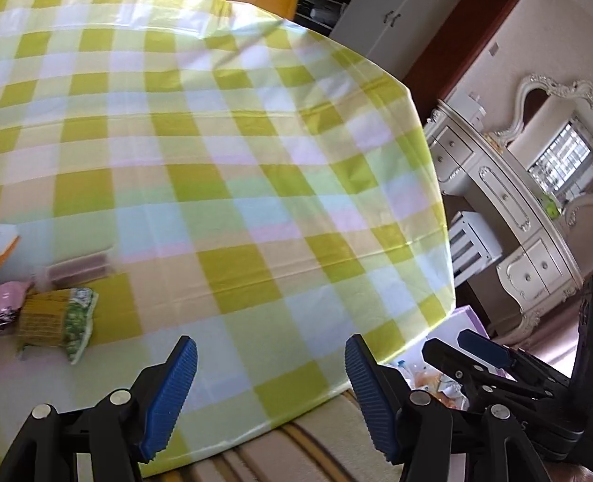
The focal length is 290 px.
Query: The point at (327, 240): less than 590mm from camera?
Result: Yes.
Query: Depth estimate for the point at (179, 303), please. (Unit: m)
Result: 0.184m.
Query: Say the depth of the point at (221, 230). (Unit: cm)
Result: 24.4cm.
